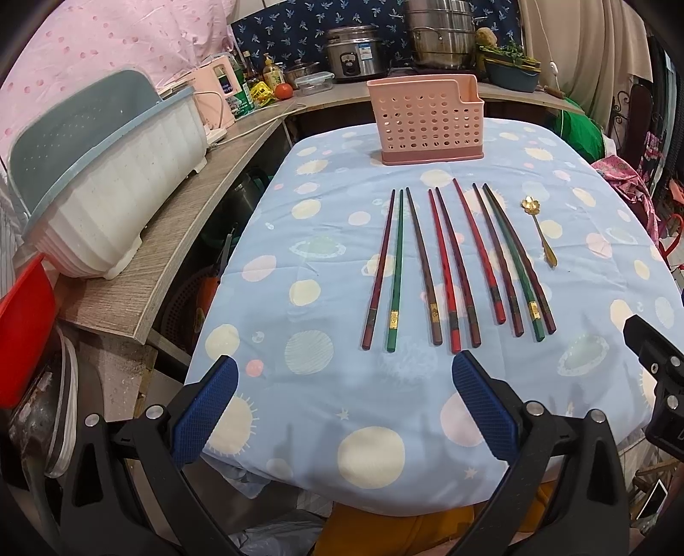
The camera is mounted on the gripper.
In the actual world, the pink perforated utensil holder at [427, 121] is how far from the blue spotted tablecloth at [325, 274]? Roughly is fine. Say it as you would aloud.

twenty-nine centimetres

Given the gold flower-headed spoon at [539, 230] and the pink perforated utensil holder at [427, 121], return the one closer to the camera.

the gold flower-headed spoon

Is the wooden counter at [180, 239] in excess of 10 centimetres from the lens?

yes

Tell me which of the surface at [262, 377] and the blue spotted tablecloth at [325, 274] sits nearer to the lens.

the surface at [262, 377]

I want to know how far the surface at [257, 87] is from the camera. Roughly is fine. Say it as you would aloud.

eighty-nine centimetres

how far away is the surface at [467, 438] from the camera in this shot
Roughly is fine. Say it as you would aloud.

sixteen centimetres

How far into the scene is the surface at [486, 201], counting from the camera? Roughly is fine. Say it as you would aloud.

thirty-one centimetres

